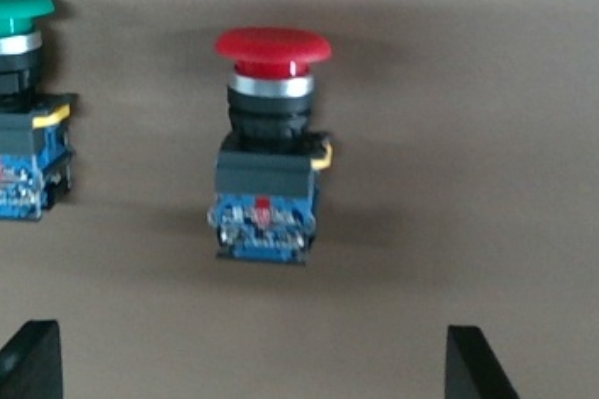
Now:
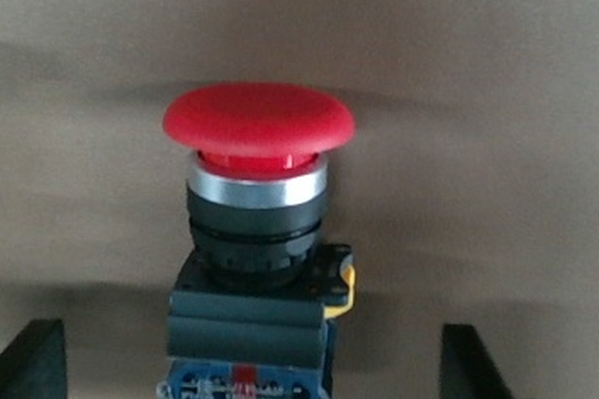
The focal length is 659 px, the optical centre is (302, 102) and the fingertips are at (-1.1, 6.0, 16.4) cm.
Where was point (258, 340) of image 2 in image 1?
[271, 180]
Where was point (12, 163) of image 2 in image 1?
[105, 83]
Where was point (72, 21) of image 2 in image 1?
out of view
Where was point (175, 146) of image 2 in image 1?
[220, 63]
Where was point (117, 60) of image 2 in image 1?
[179, 13]
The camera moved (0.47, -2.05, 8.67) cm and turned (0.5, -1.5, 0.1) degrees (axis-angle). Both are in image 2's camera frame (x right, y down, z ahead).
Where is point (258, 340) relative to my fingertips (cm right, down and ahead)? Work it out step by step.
In image 1: (271, 180)
Lens distortion: small
With the camera's turn undone = (271, 180) rotated by (-0.5, 1.5, -0.1) degrees = (288, 186)
Parallax in y = 186 - 340 = -154 px
Pixels from centre = 186 - 102 = 84 px
Depth = (focal length × move down - pixels from centre × move ahead) / parallax = (659 × (-2.05) - 84 × 8.67) / (-154) = (-1350.95 - 728.28) / (-154) = -2079.23 / (-154) = 13.5 cm
Right of the camera = (x - centre x) × depth / focal length = (258 - 302) × 13.5 / 659 = -0.9 cm
Down from the camera = (y - centre y) × depth / focal length = (340 - 102) × 13.5 / 659 = 4.9 cm
From the fingertips = (right, down, depth) - fingertips = (-0.9, 4.9, 13.5) - (-1.1, 6.0, 16.4) = (0.2, -1.1, -2.9) cm
Between the fingers? maybe
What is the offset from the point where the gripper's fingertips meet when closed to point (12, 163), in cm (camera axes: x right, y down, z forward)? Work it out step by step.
In image 1: (105, 83)
Lens distortion: small
With the camera's turn undone = (105, 83) rotated by (-0.5, 1.5, -0.1) degrees = (124, 89)
Parallax in x = 124 - 12 = 112 px
Pixels from centre = 124 - 302 = -178 px
Depth = (focal length × move right - pixels from centre × move ahead) / parallax = (659 × 0.47 - (-178) × 8.67) / 112 = (309.73 - (-1543.26)) / 112 = 1852.99 / 112 = 16.5 cm
Right of the camera = (x - centre x) × depth / focal length = (12 - 302) × 16.5 / 659 = -7.3 cm
Down from the camera = (y - centre y) × depth / focal length = (163 - 102) × 16.5 / 659 = 1.5 cm
From the fingertips = (right, down, depth) - fingertips = (-7.3, 1.5, 16.5) - (-1.1, 6.0, 16.4) = (-6.2, -4.5, 0.1) cm
Between the fingers? no
